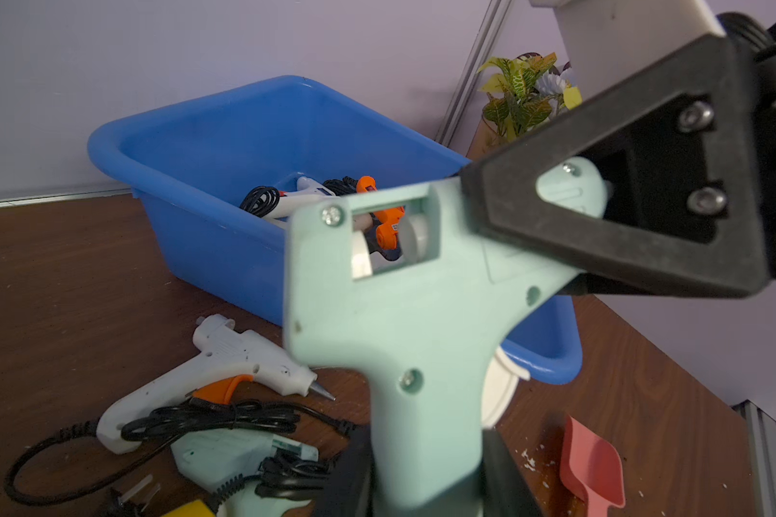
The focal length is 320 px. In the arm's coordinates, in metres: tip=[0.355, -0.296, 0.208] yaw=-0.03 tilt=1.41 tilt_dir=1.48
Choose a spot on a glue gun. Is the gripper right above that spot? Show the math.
Glue gun: pixel (234, 354)
Where the gripper would land: (417, 435)
Error right in the picture ≈ -0.093 m
Error up in the picture ≈ 0.113 m
Picture right, in the arm's axes = (cos(yaw), sin(yaw)) = (cos(-0.03), sin(-0.03)) = (1.000, -0.030)
Picture up, in the arm's axes = (-sin(yaw), cos(yaw)) = (0.030, 1.000)
Move = error right × picture right + error up × picture up = -0.093 × (1.000, -0.030) + 0.113 × (0.030, 1.000) = (-0.090, 0.116) m
Target = tip + move = (0.355, -0.296) + (-0.090, 0.116) = (0.265, -0.180) m
Length of the move = √((-0.090)² + 0.116²) = 0.147 m
Lined up (within 0.02 m)? 0.147 ≥ 0.02, so no
